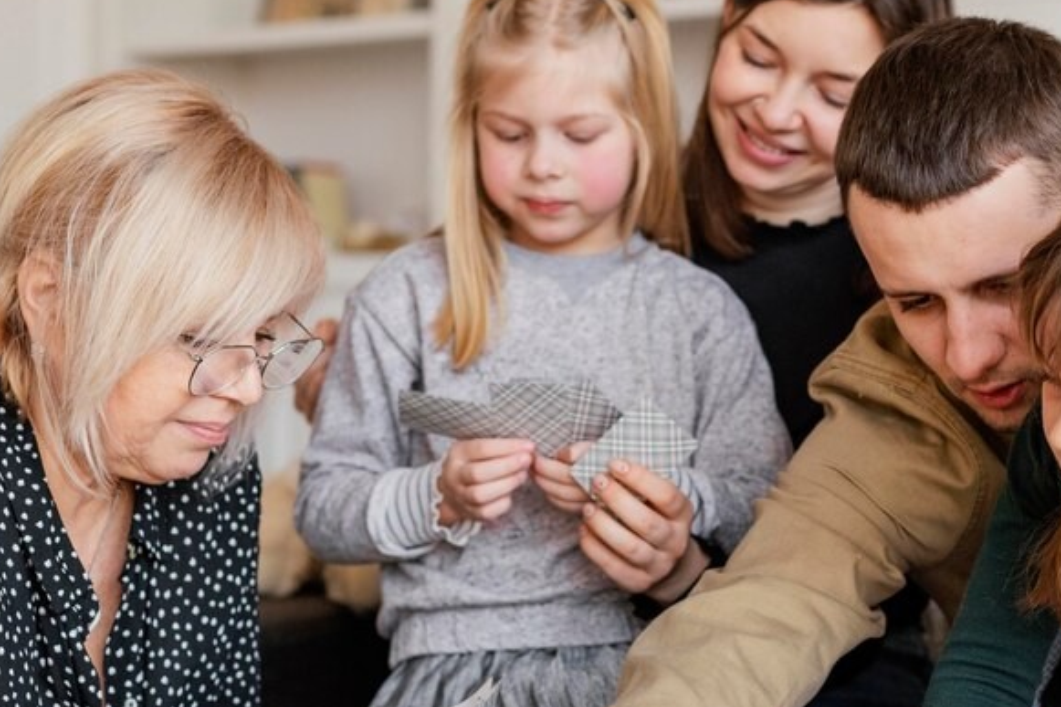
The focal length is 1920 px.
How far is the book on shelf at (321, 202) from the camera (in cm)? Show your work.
Endpoints: (298, 161), (344, 245)
True size ≈ 22.1 cm
Size in pixels = √((344 − 298)² + (245 − 161)²) = 96 px
Depth = focal length × true size / size in pixels = 1920 × 22.1 / 96 = 442.0 cm
